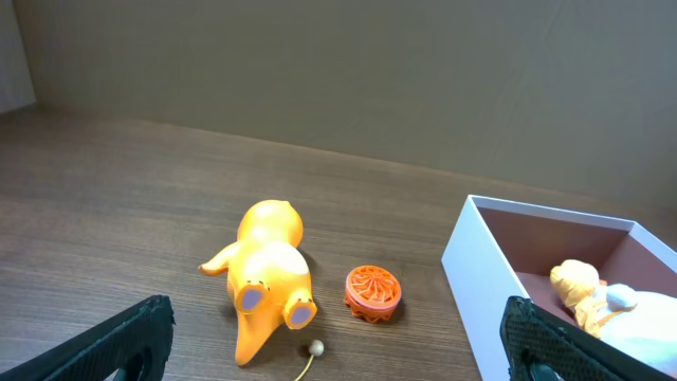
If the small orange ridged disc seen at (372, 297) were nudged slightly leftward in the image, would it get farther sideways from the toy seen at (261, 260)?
no
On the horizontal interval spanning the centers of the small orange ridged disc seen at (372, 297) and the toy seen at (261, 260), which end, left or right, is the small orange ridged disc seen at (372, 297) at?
right
